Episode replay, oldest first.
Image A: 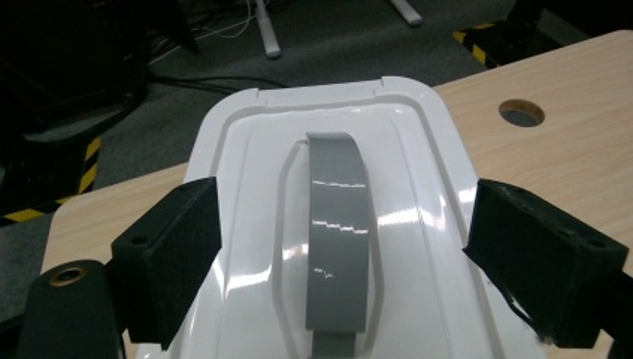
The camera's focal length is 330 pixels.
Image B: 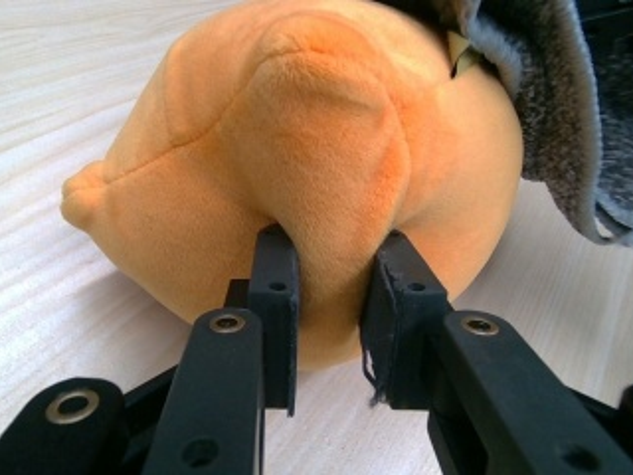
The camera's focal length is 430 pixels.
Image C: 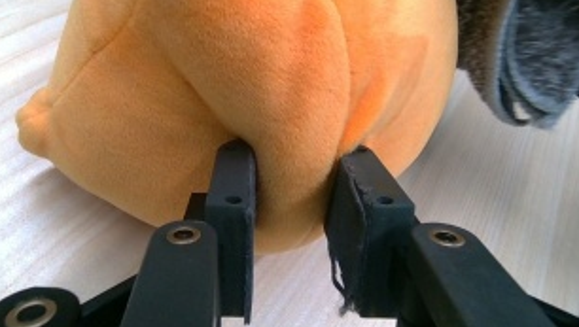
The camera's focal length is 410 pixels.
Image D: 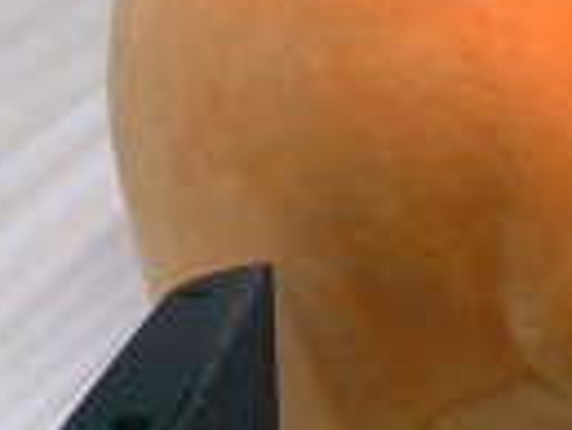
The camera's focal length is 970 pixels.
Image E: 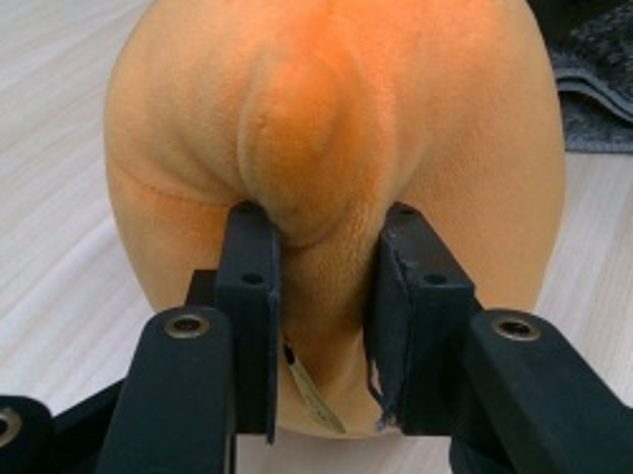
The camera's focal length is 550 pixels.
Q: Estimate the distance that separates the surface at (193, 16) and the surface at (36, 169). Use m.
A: The distance is about 0.182 meters.
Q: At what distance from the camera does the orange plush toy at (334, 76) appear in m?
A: Approximately 0.085 meters.
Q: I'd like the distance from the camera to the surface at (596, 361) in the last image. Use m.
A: 0.196 meters or so.
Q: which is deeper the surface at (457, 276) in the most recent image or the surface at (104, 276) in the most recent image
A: The surface at (104, 276) in the most recent image is deeper.
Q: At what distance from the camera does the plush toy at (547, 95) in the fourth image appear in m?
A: 0.081 meters.
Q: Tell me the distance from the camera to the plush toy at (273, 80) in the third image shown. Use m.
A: It's 0.082 meters away.
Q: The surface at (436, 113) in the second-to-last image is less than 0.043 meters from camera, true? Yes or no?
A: no
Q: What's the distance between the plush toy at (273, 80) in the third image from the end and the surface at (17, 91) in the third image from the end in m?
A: They're about 0.129 meters apart.
